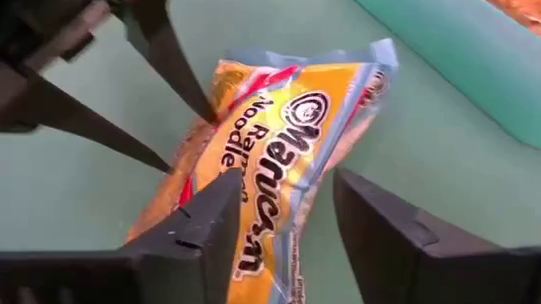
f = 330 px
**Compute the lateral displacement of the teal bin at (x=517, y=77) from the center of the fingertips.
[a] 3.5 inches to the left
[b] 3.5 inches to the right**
b

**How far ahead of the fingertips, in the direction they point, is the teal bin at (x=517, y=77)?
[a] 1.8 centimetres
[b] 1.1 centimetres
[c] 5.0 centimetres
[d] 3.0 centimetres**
d

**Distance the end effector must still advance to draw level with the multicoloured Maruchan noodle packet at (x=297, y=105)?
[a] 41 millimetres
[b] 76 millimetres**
a

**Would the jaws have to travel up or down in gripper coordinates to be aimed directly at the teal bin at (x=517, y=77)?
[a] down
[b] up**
b

